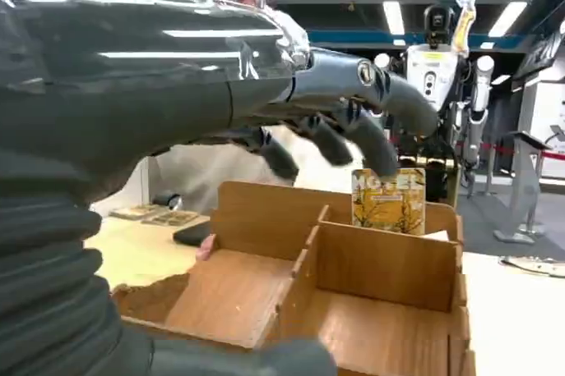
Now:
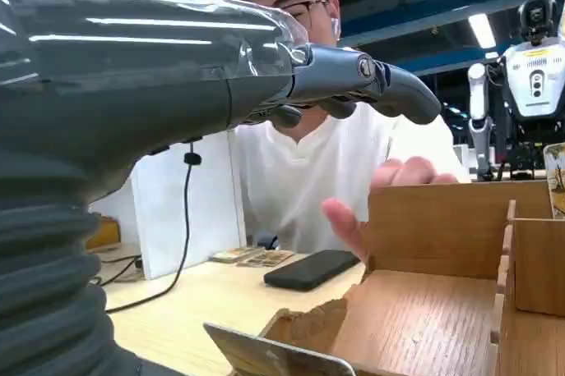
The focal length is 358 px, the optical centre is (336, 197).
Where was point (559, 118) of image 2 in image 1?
[442, 117]
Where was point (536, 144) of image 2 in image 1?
[421, 136]
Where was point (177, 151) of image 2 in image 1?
hidden
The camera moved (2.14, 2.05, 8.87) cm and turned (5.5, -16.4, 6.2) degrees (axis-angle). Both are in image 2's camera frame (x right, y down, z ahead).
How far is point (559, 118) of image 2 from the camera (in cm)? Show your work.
In image 1: (442, 117)
Lens distortion: small
Corrected for the turn = (442, 117) rotated by (-5.5, 16.4, -6.2) degrees = (555, 126)
Shift in y = 126 − 118 = 8 px, too small to triangulate
Depth by eye ≈ 172.0 cm
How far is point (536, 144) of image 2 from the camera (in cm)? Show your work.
In image 1: (421, 136)
Lens distortion: small
Corrected for the turn = (421, 136) rotated by (-5.5, 16.4, -6.2) degrees = (532, 150)
Shift in y = 150 − 144 = 6 px, too small to triangulate
Depth by eye ≈ 183.2 cm
